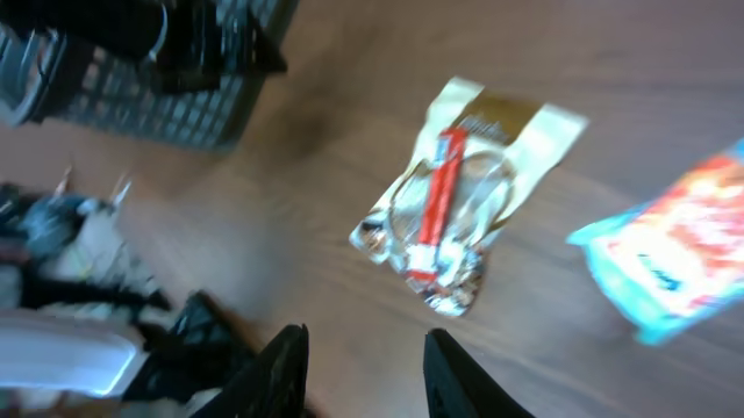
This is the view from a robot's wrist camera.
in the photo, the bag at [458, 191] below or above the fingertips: above
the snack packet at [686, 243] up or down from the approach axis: down
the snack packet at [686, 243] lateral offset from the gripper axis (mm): right: 165
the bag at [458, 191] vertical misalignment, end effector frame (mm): down: 72
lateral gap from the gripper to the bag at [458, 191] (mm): right: 89
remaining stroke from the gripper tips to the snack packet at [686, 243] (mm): 99
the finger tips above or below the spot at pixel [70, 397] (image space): above
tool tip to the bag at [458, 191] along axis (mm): 283
